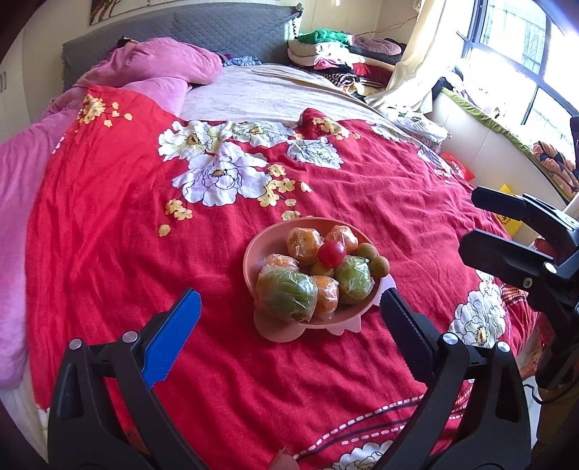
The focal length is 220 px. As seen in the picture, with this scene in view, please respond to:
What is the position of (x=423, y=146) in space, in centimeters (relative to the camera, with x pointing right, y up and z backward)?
(37.0, 23.4, -50.4)

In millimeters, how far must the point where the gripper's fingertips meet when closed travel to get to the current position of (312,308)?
55

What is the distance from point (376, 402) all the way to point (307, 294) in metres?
0.133

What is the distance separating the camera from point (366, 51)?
4.124ft

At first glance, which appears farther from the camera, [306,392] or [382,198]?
[382,198]

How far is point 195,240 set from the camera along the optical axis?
23.7cm

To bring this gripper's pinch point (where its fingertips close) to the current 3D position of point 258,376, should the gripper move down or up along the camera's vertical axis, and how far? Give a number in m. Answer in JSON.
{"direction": "down", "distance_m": 0.092}

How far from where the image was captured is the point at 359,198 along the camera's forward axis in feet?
1.086

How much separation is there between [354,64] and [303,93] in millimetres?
960

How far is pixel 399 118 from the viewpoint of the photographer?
1.293 meters

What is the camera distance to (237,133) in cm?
42.7

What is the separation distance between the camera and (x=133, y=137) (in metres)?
0.281

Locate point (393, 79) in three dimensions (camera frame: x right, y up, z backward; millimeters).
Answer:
(791, 1151, -1267)

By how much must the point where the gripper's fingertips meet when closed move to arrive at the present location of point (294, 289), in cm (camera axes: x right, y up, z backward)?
(0.4, -1.0, -3.6)

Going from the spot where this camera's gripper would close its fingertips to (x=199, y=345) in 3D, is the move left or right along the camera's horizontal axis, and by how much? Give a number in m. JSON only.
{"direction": "left", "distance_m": 0.080}

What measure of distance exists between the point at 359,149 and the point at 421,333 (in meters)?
0.450

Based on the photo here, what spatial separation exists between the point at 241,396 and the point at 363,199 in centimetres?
30.1

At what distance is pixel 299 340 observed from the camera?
0.191 meters

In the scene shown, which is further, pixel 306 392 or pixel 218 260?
pixel 218 260

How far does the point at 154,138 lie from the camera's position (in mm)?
330

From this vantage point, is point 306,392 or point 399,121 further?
point 399,121

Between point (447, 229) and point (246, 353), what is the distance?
13.47 inches

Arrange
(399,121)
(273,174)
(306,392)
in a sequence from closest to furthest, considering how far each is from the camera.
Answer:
(306,392) → (273,174) → (399,121)

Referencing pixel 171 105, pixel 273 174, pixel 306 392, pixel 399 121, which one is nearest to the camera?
pixel 306 392

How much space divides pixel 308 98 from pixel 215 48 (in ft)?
4.158

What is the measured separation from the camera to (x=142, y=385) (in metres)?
0.042

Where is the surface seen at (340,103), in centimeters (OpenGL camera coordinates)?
(20.1, 49.9, -75.4)
